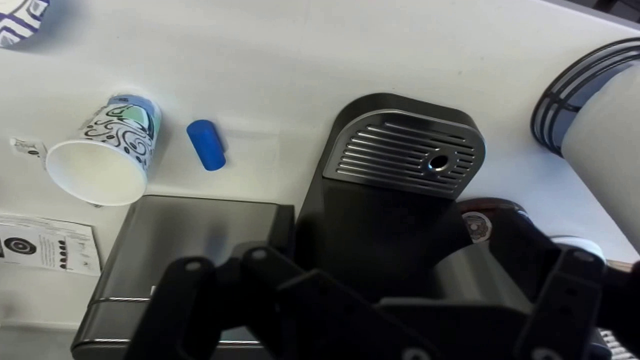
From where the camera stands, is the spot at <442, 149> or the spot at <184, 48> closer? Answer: spot at <184, 48>
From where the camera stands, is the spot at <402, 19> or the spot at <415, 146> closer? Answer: spot at <402, 19>
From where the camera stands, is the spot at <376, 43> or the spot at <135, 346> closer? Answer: spot at <135, 346>
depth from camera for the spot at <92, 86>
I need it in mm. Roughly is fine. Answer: 413
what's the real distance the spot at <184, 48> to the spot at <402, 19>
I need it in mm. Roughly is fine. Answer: 229
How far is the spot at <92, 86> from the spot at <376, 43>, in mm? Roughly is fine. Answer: 319
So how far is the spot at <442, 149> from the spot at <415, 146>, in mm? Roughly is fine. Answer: 38
